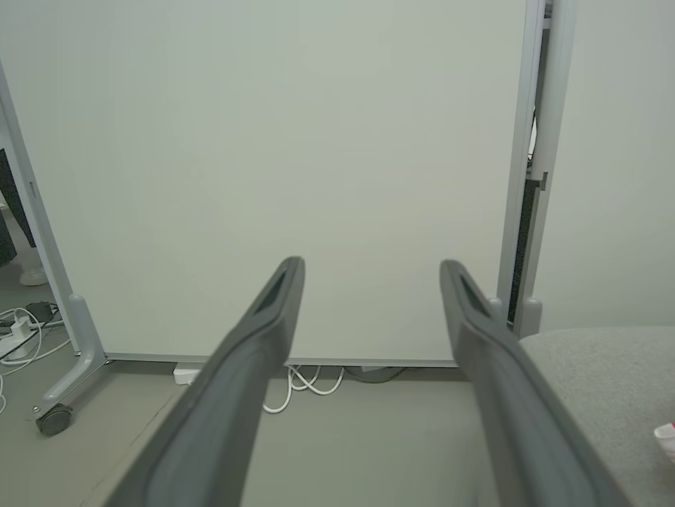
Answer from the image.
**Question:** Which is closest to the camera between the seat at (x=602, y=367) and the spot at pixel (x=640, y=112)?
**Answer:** the seat at (x=602, y=367)

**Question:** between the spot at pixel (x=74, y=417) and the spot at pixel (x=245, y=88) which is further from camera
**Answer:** the spot at pixel (x=74, y=417)

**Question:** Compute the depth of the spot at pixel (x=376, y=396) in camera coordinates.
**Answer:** 79.5 cm

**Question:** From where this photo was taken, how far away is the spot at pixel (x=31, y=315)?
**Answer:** 115.1 cm

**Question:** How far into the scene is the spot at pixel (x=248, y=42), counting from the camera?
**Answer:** 58.5 cm

